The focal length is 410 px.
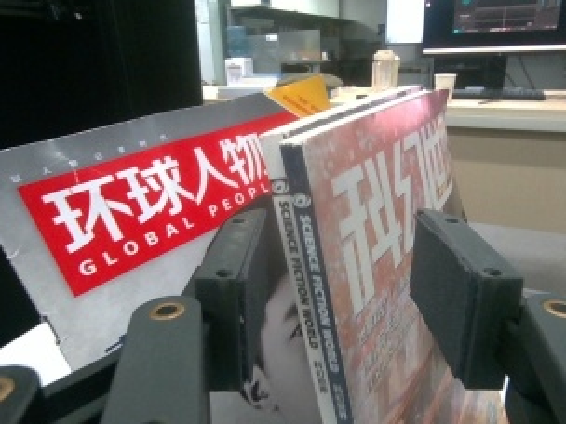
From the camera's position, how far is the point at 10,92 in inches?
45.96

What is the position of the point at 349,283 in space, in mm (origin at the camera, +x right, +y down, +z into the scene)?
(18, 20, 111)

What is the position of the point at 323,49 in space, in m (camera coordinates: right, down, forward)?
(0.474, -1.911, 4.741)

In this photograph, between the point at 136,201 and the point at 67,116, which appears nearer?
the point at 136,201

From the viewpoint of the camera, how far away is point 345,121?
0.346ft

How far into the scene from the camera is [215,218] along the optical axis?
21.3 centimetres

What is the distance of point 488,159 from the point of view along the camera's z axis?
134.1 cm

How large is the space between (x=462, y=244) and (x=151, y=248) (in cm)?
14.4

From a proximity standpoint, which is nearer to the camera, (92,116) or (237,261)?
(237,261)

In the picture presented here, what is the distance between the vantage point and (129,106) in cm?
138.8

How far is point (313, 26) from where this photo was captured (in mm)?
4678

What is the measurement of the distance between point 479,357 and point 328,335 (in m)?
0.041

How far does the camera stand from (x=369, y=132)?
124 millimetres

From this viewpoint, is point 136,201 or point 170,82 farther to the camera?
point 170,82

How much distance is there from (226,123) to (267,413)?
0.157 metres

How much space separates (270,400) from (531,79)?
2002 mm

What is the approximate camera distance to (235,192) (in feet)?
0.740

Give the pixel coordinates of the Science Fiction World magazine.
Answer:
[367,270]
